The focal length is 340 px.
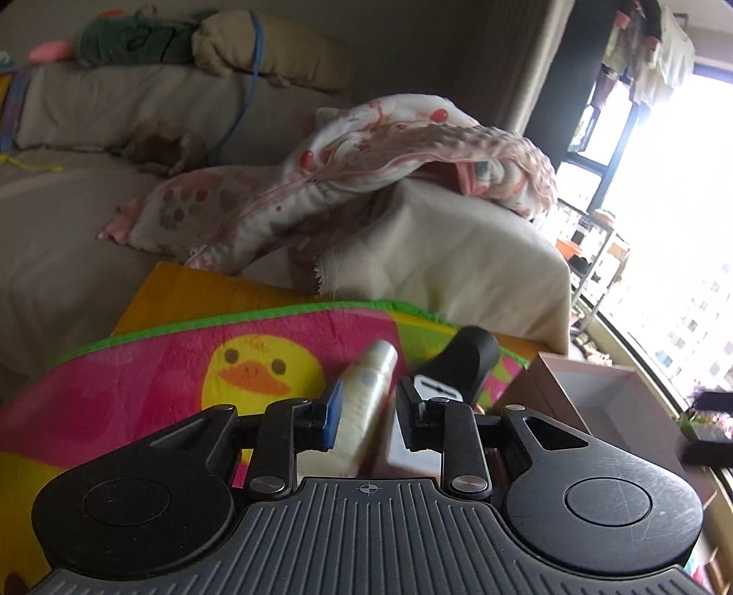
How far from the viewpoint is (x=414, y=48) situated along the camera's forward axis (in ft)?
2.750

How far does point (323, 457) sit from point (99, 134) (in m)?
1.026

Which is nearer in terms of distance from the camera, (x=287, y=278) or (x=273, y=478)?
(x=273, y=478)

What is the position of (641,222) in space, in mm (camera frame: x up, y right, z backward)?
(577, 1964, -1822)

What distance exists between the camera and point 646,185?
177.0cm

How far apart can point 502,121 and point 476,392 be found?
60.2 cm

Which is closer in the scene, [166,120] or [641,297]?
[166,120]

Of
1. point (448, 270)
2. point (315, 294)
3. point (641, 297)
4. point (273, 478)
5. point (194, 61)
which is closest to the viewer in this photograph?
point (273, 478)

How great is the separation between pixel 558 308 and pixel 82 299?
1.988 feet

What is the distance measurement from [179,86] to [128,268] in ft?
2.041

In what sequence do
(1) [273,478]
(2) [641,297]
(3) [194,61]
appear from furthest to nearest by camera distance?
(2) [641,297] → (3) [194,61] → (1) [273,478]

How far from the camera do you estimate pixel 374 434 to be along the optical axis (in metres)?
0.206

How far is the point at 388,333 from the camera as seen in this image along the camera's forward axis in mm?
319

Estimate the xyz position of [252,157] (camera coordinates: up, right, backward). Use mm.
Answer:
(376, -297, -799)

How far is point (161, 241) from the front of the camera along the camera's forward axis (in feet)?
1.397

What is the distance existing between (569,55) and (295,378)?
106.5 centimetres

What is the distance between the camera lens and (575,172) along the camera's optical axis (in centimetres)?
242.6

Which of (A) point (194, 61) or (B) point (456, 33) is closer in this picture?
(A) point (194, 61)

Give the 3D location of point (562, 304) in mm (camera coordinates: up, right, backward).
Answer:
(-2, 261, -407)

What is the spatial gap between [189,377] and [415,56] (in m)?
1.069

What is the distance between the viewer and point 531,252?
1.218 feet

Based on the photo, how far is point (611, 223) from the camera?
5.371 feet

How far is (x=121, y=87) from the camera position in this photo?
0.609 metres
